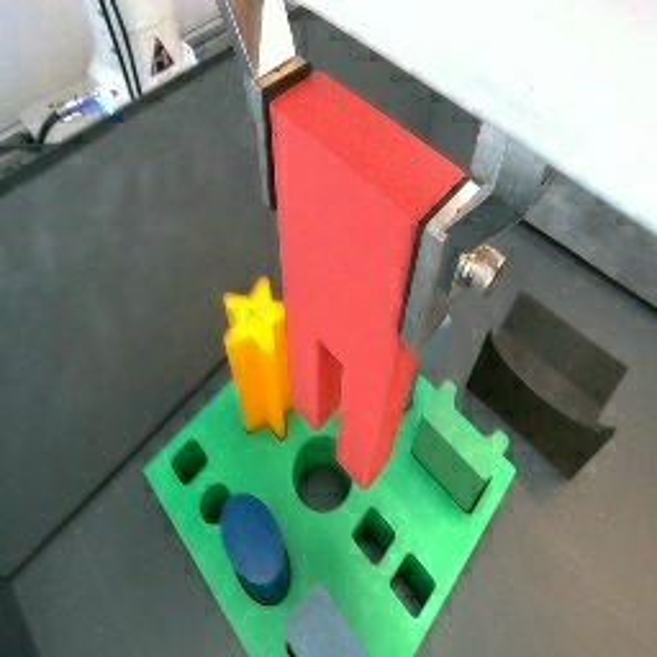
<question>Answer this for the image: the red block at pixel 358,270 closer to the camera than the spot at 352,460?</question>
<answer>Yes</answer>
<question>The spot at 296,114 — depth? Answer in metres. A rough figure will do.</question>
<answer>Approx. 0.14m</answer>
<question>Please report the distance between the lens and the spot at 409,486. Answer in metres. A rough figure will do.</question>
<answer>Approx. 0.34m</answer>
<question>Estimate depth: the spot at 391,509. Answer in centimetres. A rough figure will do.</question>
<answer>Approx. 33cm</answer>
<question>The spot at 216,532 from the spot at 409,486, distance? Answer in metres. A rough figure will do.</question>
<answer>Approx. 0.16m</answer>
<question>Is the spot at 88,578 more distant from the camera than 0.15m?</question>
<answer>Yes</answer>
